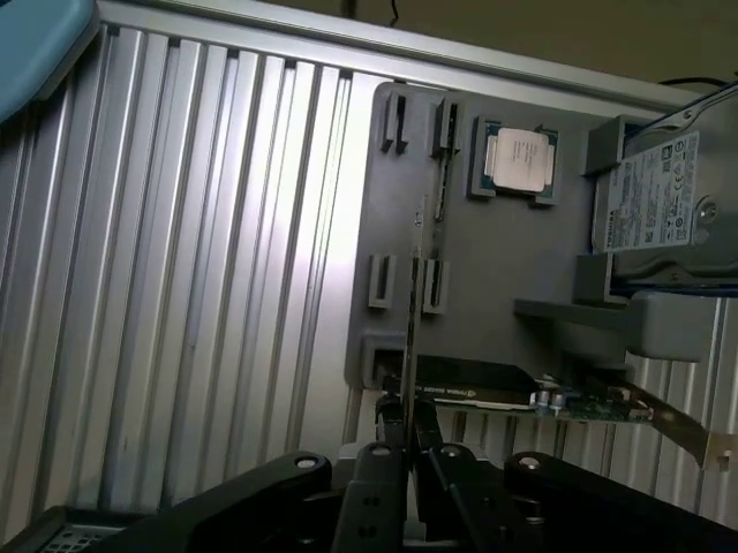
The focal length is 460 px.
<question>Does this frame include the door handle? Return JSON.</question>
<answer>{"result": false}</answer>
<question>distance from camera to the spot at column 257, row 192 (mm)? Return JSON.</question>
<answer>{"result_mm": 314}</answer>
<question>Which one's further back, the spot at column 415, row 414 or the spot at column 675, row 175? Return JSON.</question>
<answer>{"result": "spot at column 675, row 175"}</answer>
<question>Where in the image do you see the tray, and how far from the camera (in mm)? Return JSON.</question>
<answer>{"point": [484, 289], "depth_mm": 323}</answer>
